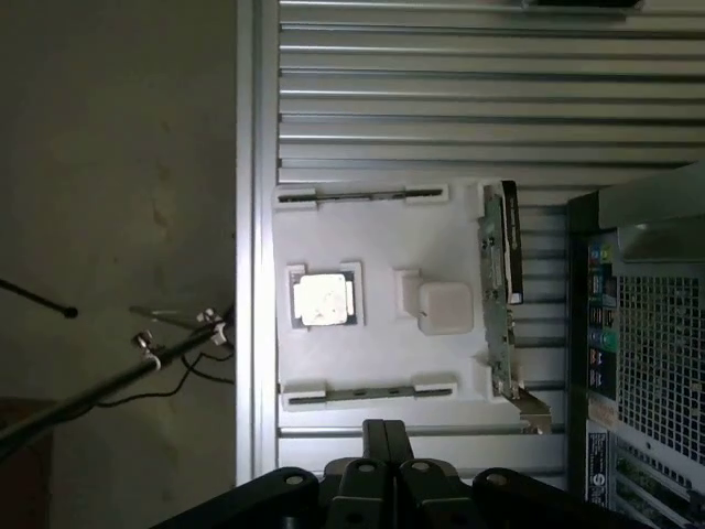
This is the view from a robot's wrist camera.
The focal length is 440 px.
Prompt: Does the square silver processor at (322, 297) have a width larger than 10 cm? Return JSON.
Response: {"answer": false}

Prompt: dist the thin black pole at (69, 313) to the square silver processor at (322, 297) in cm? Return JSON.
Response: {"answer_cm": 117.3}

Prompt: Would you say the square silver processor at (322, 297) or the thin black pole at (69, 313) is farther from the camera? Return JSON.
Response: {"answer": "thin black pole"}

